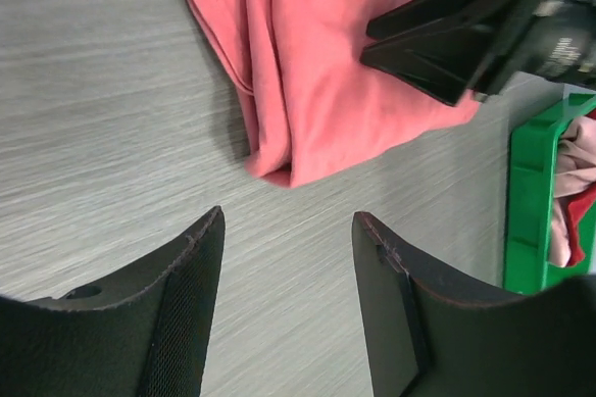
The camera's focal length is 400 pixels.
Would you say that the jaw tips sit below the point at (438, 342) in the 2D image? no
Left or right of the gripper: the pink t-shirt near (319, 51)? right
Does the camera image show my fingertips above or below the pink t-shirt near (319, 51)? below
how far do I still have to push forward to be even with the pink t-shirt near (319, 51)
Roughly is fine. about 16 cm
